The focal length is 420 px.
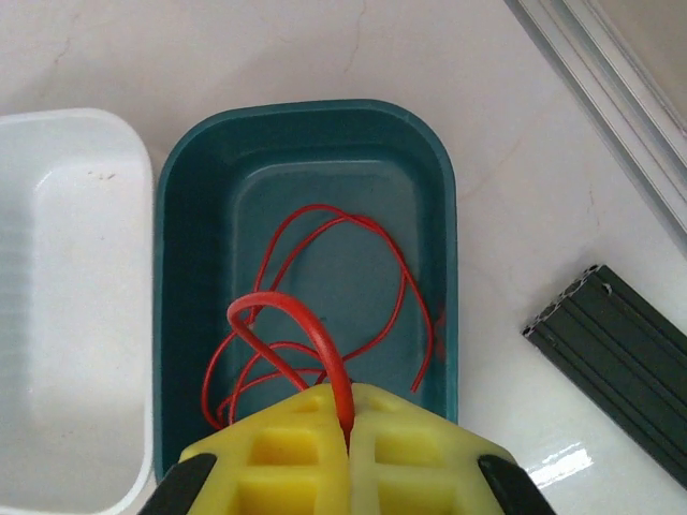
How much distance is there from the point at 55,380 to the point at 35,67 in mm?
249

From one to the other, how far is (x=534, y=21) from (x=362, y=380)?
257mm

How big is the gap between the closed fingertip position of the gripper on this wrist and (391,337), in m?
0.18

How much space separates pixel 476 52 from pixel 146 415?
11.72 inches

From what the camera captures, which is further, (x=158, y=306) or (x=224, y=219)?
(x=224, y=219)

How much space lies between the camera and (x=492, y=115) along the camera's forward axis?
26.6 centimetres

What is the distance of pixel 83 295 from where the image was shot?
1.045 feet

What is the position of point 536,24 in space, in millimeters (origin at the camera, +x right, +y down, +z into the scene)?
(125, -150, 269)

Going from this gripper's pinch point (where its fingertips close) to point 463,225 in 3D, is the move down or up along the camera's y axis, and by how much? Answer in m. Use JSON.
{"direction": "up", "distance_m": 0.054}

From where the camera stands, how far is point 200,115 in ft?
1.00

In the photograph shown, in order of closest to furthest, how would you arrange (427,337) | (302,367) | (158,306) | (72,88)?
(158,306), (427,337), (302,367), (72,88)

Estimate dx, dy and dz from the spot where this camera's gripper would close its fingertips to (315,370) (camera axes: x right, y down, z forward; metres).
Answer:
(-0.018, 0.039, 0.176)

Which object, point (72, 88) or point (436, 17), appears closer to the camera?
point (436, 17)

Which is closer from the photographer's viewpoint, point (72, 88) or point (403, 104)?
point (403, 104)

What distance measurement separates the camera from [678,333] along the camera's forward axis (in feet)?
0.74

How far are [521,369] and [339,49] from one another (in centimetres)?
24.0

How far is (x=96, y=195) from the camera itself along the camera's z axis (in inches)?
12.53

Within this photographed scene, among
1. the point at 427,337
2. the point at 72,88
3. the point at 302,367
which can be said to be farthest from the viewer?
the point at 72,88

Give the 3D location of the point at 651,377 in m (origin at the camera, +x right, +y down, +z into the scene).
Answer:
(0.169, 0.065, 0.228)

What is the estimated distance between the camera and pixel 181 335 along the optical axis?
0.25 m

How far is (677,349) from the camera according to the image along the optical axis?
226 millimetres

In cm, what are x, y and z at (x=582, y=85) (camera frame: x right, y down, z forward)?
(15.1, -10.8, 26.3)

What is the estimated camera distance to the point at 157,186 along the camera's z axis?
244 mm

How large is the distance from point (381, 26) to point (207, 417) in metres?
0.28

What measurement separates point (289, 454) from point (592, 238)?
9.63 inches

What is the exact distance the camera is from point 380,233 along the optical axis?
0.27 meters

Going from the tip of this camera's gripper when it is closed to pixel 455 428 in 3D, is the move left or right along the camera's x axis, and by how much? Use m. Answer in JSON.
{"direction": "right", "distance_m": 0.018}
